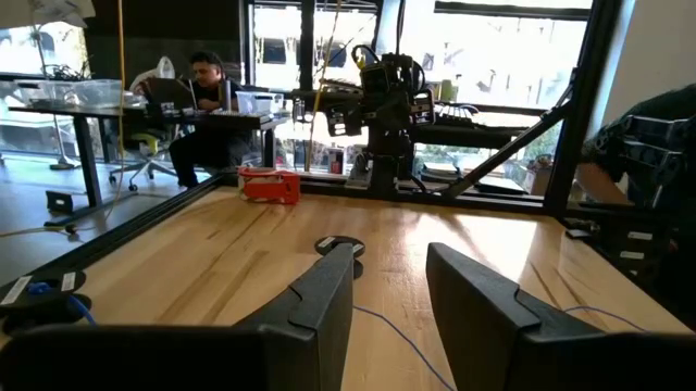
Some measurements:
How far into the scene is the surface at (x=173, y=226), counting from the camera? Depth: 57.8 centimeters.
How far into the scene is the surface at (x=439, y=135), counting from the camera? Depth: 120.5 centimeters.
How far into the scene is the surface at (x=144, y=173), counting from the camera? Depth: 360.0 centimeters.
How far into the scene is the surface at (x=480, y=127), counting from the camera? Depth: 119.6 centimeters.
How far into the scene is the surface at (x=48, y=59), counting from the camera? Depth: 350.3 centimeters.
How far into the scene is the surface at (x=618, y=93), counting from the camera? Depth: 221.5 centimeters.
